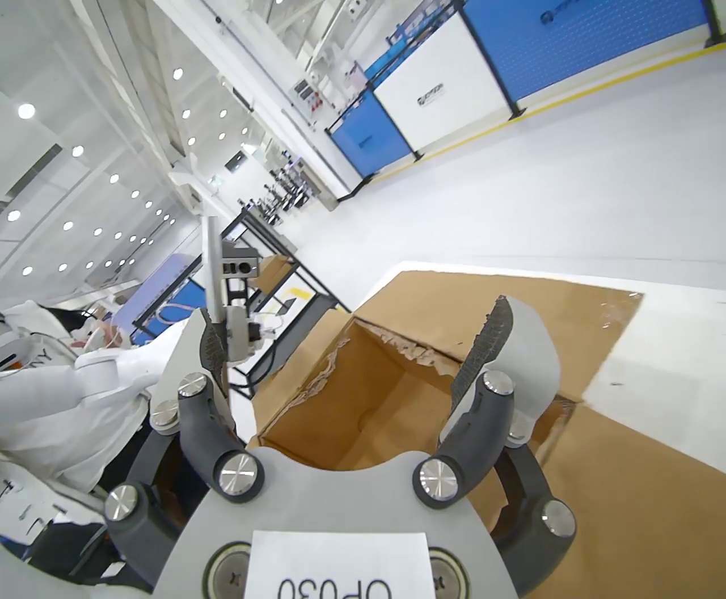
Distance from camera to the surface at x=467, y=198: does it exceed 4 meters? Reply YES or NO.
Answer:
NO
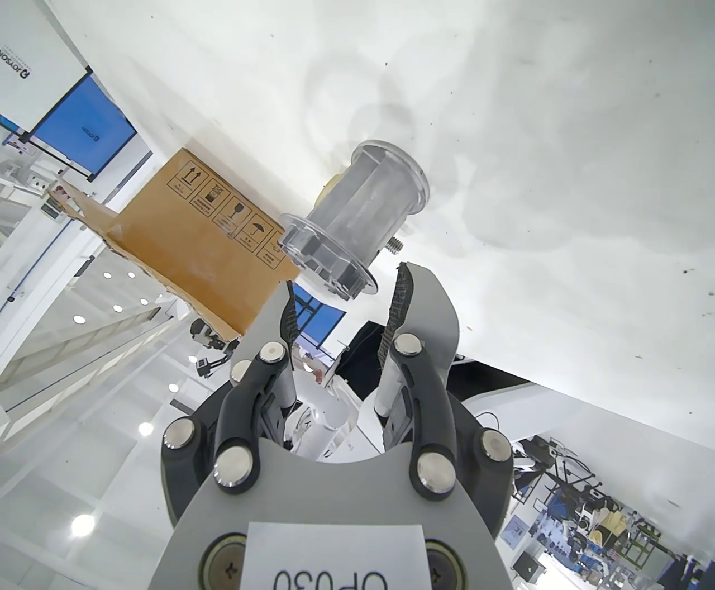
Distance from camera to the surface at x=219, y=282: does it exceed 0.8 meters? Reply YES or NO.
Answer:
NO
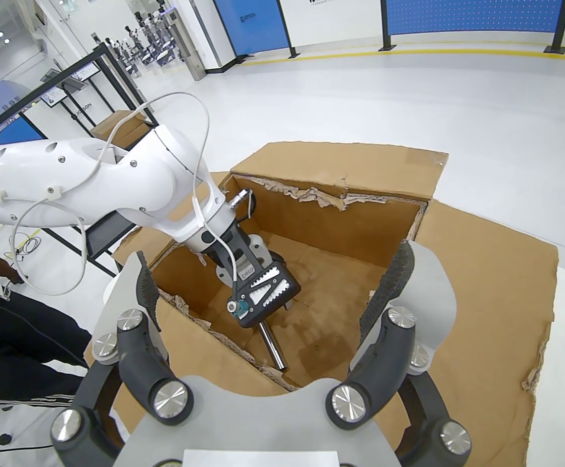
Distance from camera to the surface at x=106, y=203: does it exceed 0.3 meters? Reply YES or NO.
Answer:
NO
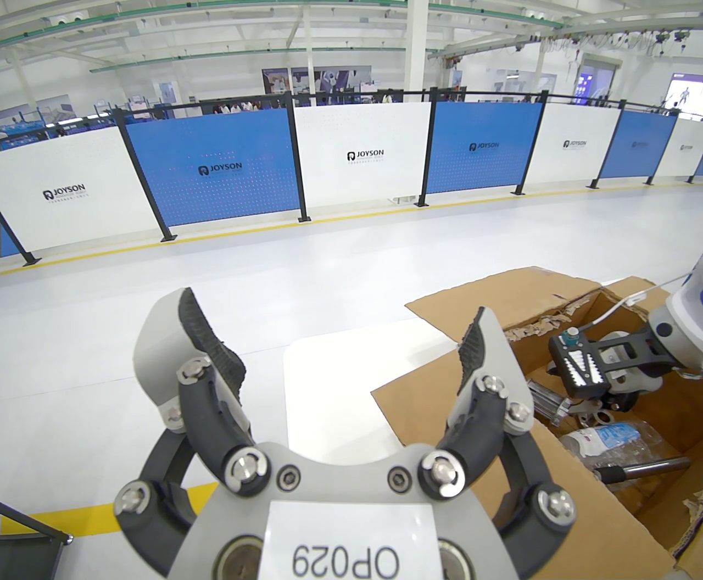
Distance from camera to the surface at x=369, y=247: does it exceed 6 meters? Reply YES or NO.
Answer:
NO
